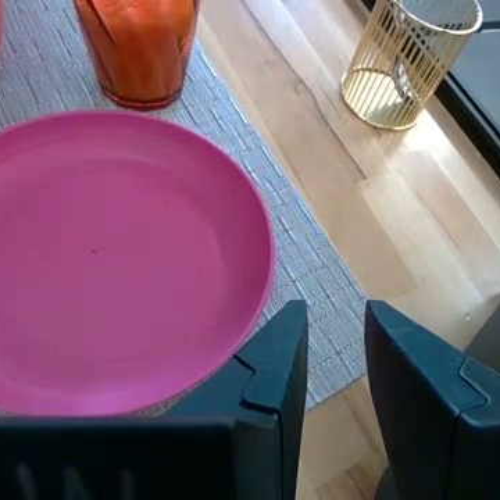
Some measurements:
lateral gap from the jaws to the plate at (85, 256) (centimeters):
left: 14.1
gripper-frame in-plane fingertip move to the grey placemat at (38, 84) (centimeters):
left: 20.5, up: 5.5
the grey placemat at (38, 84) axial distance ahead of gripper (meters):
0.252
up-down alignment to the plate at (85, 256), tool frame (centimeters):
down: 4.2
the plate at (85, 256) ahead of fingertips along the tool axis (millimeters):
154
